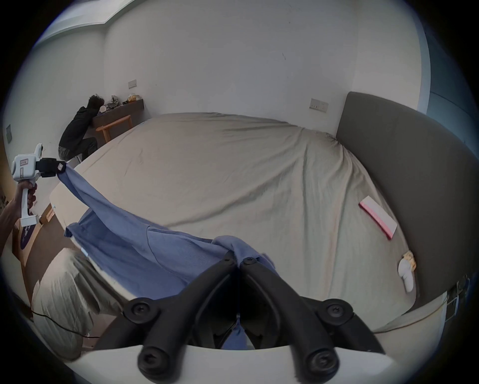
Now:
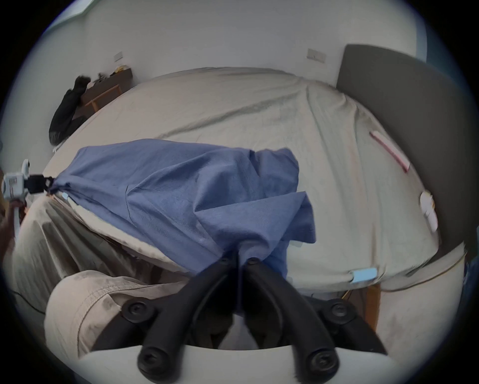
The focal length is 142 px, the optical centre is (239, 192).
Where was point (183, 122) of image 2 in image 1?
[189, 208]
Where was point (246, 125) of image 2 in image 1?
[241, 221]
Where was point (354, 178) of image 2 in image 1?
[323, 272]
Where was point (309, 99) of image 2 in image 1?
[305, 170]
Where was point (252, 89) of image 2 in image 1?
[253, 160]
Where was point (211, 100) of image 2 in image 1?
[214, 178]
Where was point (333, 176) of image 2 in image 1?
[304, 274]
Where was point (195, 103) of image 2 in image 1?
[199, 180]
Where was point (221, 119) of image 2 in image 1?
[221, 211]
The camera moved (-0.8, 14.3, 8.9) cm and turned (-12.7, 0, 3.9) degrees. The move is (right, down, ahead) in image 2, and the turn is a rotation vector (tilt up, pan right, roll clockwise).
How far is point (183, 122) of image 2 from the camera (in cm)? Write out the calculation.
In image 1: (189, 208)
Lens distortion: too large to triangulate
Estimated depth ≈ 30.8 cm
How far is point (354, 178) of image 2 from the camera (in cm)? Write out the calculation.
In image 1: (323, 272)
Lens distortion: too large to triangulate
Estimated depth ≈ 21.5 cm
